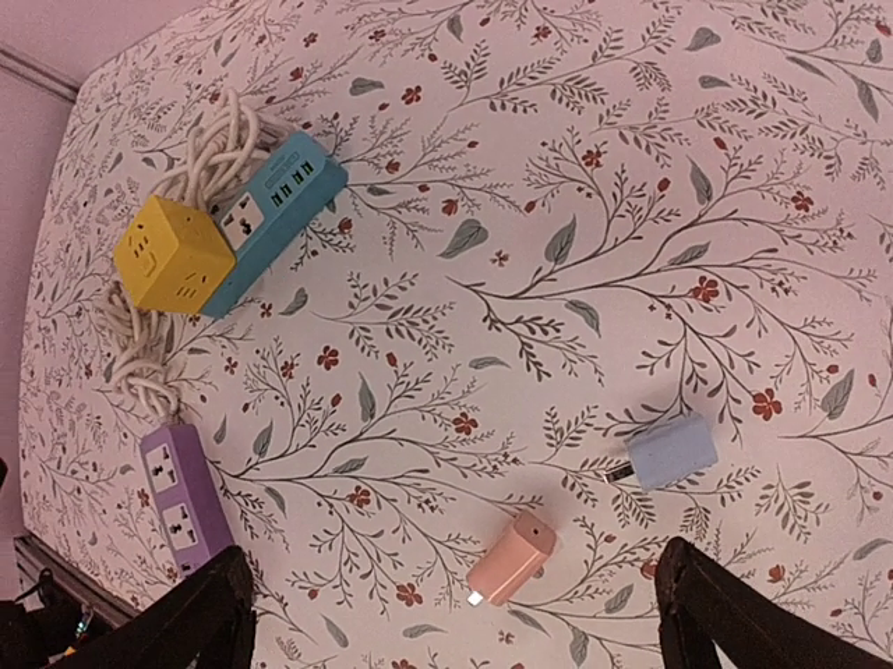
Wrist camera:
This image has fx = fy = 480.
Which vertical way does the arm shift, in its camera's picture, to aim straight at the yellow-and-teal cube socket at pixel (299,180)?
up
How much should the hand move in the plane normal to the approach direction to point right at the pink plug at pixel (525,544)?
right by 3.8 centimeters, then down by 10.3 centimeters
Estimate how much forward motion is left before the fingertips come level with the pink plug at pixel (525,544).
9.4 centimeters
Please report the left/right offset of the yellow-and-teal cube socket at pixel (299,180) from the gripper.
left by 10.4 centimeters
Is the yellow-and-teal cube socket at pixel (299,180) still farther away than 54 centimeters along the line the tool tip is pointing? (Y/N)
N
